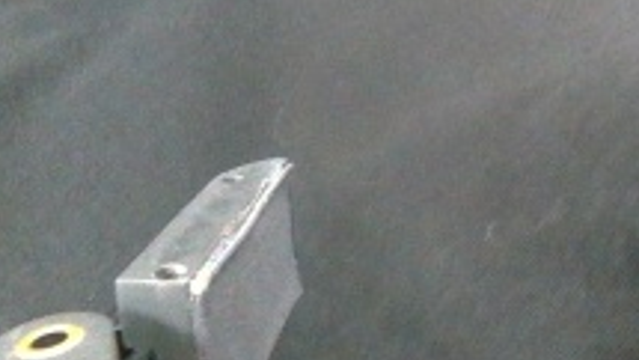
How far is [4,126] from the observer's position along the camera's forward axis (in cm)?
17.0

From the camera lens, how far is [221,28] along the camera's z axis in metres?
0.17

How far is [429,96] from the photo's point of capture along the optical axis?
15.3 cm

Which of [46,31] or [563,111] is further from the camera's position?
[46,31]

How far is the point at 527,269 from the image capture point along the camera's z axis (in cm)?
11.9

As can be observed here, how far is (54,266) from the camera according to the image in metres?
0.14

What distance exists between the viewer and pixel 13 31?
18.9 centimetres

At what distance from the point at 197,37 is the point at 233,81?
0.056 feet

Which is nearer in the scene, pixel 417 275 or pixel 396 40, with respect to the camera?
pixel 417 275

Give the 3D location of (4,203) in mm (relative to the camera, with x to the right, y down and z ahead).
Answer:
(-67, 5, 156)

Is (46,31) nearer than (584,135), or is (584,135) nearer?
(584,135)

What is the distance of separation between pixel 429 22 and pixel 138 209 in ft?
0.28

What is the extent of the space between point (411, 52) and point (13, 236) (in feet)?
0.32

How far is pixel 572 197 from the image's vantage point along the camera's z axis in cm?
12.6

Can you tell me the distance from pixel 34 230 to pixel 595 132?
12.3cm

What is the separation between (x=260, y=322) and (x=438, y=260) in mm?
47

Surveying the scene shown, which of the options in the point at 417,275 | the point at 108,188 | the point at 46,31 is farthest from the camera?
the point at 46,31

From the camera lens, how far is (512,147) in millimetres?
137

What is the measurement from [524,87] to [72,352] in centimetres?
11.3

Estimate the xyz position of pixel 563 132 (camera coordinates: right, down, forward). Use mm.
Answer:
(54, -10, 135)

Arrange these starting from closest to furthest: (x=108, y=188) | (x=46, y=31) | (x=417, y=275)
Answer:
(x=417, y=275) → (x=108, y=188) → (x=46, y=31)

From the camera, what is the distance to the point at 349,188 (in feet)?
0.46

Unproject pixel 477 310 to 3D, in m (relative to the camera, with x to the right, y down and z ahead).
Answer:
(0.029, 0.024, 0.116)
